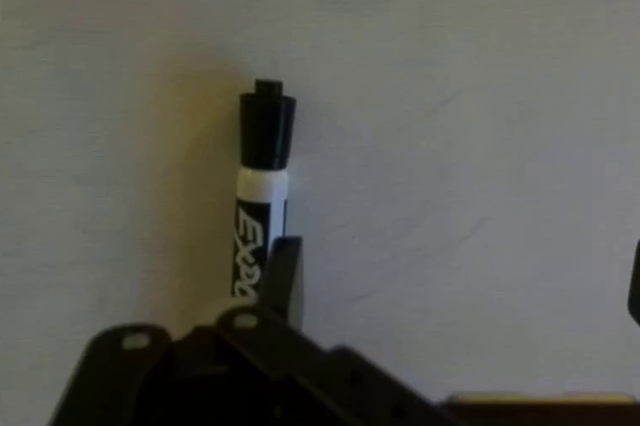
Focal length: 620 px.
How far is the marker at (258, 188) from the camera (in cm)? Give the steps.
True size ≈ 1.7 cm
Endpoints: (236, 187), (287, 190)
Size in the image = √((287 − 236)² + (190 − 187)²) = 51 px
Distance = focal length × true size / size in the image = 620 × 1.7 / 51 = 20.7 cm
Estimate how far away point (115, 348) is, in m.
0.104
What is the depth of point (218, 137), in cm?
21.4
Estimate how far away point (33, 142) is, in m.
0.207
